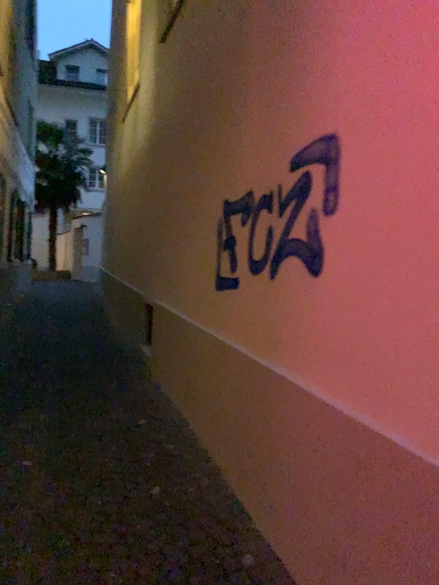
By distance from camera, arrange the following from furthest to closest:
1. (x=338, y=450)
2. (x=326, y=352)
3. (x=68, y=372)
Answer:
(x=68, y=372)
(x=326, y=352)
(x=338, y=450)

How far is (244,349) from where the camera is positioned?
8.63ft

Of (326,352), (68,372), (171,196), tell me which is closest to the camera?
(326,352)

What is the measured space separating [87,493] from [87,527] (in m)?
0.32

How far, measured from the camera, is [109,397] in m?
4.18

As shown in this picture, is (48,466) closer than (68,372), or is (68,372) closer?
(48,466)

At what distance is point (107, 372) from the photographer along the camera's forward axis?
491cm

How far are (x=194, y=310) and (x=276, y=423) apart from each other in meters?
1.59

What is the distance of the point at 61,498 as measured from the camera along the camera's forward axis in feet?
8.41

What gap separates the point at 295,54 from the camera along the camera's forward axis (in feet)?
7.24

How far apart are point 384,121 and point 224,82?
1871 mm

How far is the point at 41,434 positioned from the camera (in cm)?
338

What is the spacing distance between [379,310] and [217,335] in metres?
1.59

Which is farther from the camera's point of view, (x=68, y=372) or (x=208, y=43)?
(x=68, y=372)

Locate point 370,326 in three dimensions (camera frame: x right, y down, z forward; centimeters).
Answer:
(50, 13, 160)

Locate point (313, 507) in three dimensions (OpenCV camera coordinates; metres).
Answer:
(0.36, 0.84, 1.84)

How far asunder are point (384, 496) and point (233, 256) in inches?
67.7

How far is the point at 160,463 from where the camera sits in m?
2.96

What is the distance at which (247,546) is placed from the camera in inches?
85.7

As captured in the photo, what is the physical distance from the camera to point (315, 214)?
1.98 metres

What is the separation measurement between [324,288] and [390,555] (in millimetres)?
921

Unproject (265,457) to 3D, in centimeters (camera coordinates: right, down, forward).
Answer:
(22, 80, 229)

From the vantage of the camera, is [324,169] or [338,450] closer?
[338,450]
